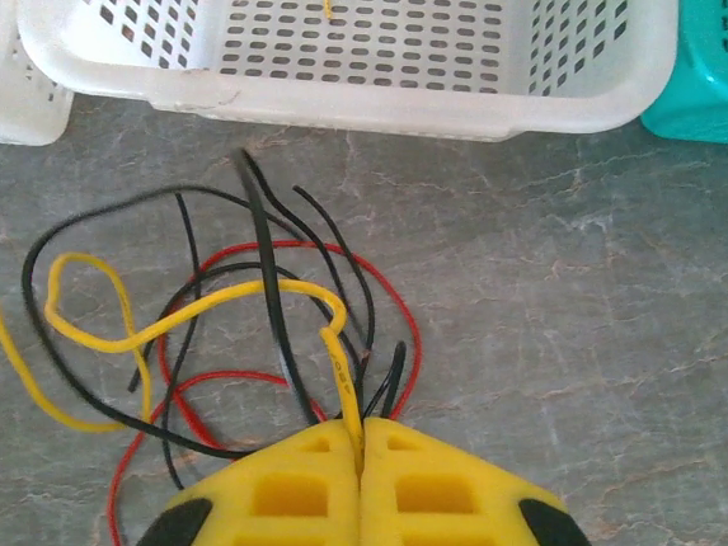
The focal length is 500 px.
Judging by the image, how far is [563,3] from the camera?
9.97 inches

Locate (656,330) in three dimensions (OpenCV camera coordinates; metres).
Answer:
(0.162, 0.032, 0.275)

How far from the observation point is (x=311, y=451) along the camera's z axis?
0.078m

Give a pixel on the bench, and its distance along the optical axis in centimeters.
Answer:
[587,274], 28.0 centimeters

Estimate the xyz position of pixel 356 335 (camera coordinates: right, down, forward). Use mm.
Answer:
(-4, 35, 279)

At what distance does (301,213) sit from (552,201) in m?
0.146

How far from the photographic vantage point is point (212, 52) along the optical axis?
0.300m

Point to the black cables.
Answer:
[257,210]

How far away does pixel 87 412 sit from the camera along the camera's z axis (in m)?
0.277

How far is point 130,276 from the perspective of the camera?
288mm

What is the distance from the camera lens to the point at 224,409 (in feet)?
0.903

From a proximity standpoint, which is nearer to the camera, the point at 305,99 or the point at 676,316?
the point at 305,99

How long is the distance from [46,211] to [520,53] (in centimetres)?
29.9

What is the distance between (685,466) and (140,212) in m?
0.335

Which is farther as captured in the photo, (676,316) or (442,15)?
(442,15)

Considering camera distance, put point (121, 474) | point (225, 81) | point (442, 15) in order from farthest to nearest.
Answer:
point (442, 15) → point (121, 474) → point (225, 81)

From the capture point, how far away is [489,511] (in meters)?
0.062

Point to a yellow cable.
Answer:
(206,306)

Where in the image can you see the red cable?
(400, 301)

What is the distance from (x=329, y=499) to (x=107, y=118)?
31.1 cm

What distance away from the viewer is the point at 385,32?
0.981ft
